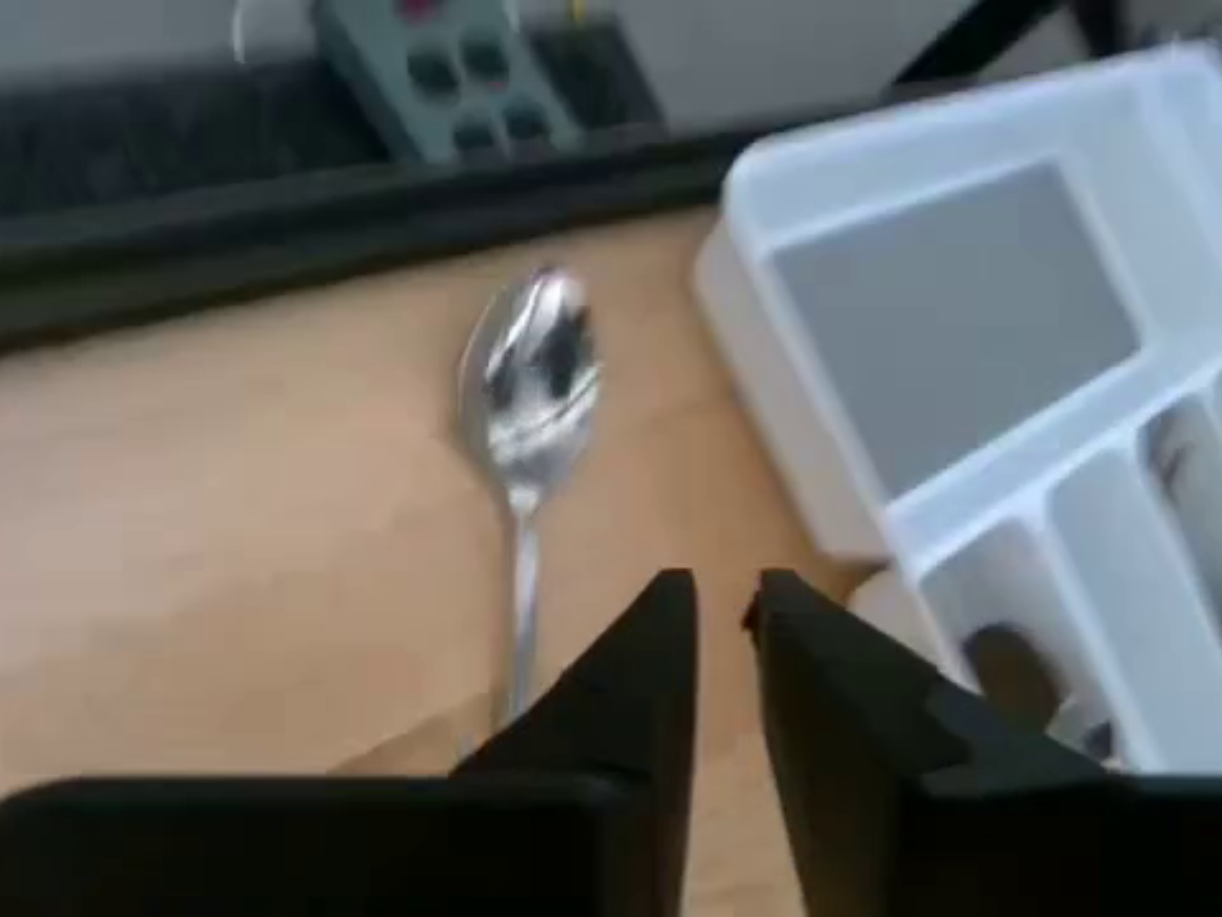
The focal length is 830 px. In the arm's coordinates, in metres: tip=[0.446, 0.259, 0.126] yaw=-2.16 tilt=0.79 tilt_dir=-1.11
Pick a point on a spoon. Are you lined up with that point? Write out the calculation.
Spoon: pixel (530, 368)
Going straight down, the gripper lands at: (486, 674)
Error right in the picture ~ 0.004 m
Error up in the picture ~ 0.084 m
Picture right, in the arm's axes = (cos(yaw), sin(yaw)) = (cos(-2.16), sin(-2.16)) = (-0.556, -0.831)
Picture up, in the arm's axes = (-sin(yaw), cos(yaw)) = (0.831, -0.556)
Move = error right * picture right + error up * picture up = 0.004 * (-0.556, -0.831) + 0.084 * (0.831, -0.556) = (0.068, -0.050) m
New position = tip + move = (0.446, 0.259) + (0.068, -0.050) = (0.514, 0.209) m
Distance to move = sqrt(0.068**2 + (-0.050)**2) = 0.084 m
Lined up (within 0.02 m)? 0.084 >= 0.02, so no
